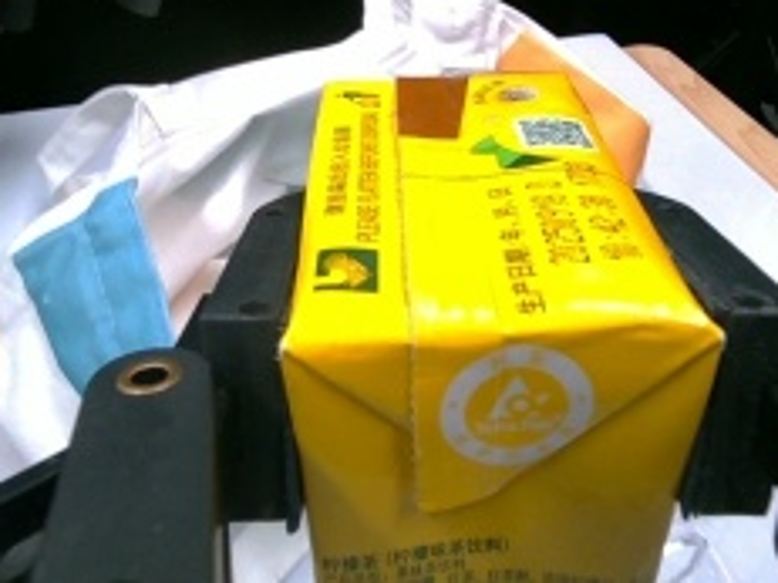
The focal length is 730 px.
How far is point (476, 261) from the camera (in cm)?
7.7
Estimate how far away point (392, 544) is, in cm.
8.1
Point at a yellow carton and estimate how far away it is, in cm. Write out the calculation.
Pixel: (500, 348)
Opposite edges: (284, 336), (719, 336)
Span in the image = 719 − 284 = 435 px
True span ≈ 4.2 cm
Distance from the camera = focal length × true span ÷ span in the image = 730 × 4.2 ÷ 435 = 7.0 cm
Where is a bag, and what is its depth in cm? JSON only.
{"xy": [163, 160], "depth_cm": 37.7}
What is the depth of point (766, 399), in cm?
7.4
